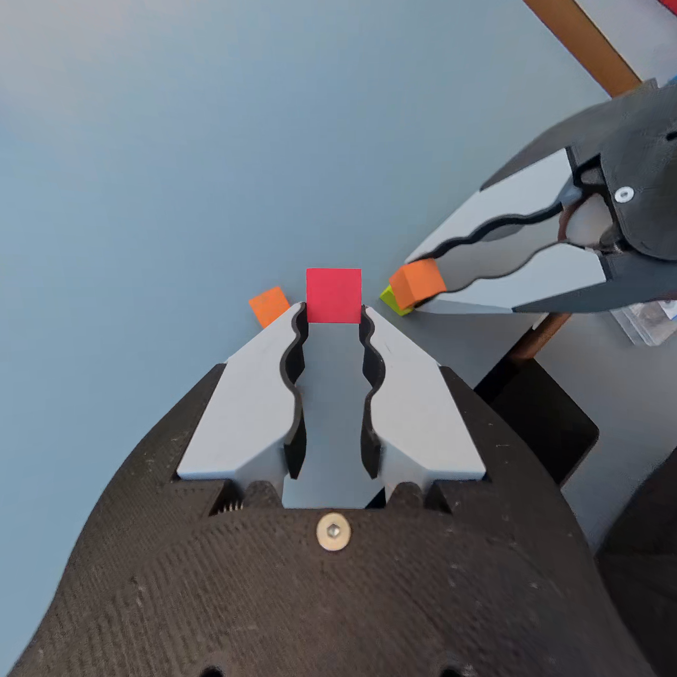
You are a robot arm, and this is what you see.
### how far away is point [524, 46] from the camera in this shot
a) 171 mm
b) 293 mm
b

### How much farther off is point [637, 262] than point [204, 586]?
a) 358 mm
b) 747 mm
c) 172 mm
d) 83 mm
d

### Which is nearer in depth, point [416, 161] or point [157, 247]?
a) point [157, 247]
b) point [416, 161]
a

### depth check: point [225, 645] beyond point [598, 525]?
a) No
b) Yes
a

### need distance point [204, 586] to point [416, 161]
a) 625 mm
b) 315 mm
b

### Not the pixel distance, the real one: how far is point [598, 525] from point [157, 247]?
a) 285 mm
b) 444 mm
b

